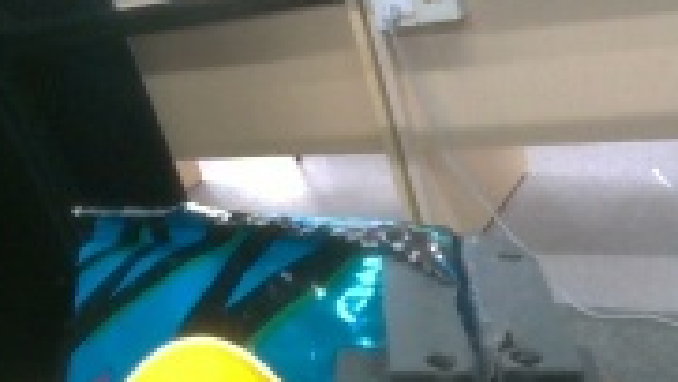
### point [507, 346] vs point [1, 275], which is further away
Point [1, 275]

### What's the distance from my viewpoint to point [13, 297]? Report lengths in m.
1.42 m

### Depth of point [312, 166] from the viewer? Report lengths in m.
2.51 m

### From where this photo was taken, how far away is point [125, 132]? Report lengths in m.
1.31 m

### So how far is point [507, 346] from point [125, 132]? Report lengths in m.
1.28 m

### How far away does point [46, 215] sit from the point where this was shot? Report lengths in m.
1.39 m

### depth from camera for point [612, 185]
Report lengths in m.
1.97 m

